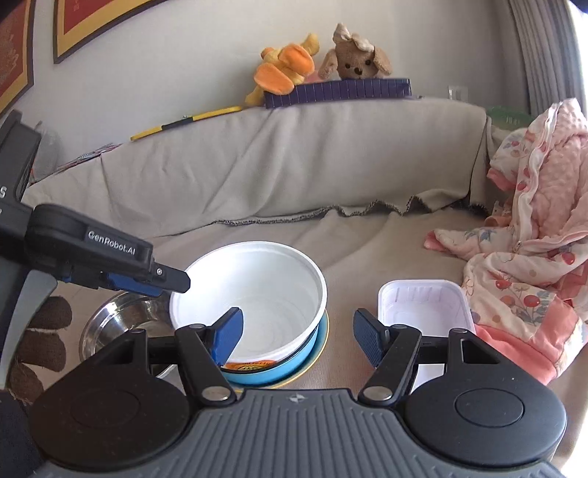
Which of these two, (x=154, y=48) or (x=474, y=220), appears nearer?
(x=474, y=220)

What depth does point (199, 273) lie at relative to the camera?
0.908 feet

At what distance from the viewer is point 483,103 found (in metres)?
0.73

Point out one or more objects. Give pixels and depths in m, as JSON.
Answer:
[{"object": "purple mat", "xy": [338, 92], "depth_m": 0.552}, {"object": "white foam bowl", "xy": [254, 294], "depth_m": 0.312}, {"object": "brown plush dog", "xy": [358, 54], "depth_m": 0.477}, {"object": "orange plush duck", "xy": [285, 72], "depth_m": 0.496}, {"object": "covered sofa", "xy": [294, 176], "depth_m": 0.636}]

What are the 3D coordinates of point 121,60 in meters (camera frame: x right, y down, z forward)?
(-0.648, -0.691, 0.680)

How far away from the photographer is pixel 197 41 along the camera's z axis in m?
0.67

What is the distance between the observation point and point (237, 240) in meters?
0.58

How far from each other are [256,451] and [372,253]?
443 mm

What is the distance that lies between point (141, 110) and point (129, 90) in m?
0.10

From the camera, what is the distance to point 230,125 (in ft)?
1.98

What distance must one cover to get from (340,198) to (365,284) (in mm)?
297

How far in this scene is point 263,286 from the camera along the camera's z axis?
1.014 feet

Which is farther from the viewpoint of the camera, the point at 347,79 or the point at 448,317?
the point at 347,79

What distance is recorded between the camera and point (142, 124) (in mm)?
813

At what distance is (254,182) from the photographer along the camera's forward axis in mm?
650

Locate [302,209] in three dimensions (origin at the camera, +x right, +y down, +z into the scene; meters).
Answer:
(0.012, -0.095, 0.666)

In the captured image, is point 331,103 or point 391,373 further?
point 331,103

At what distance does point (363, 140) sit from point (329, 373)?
0.51 m
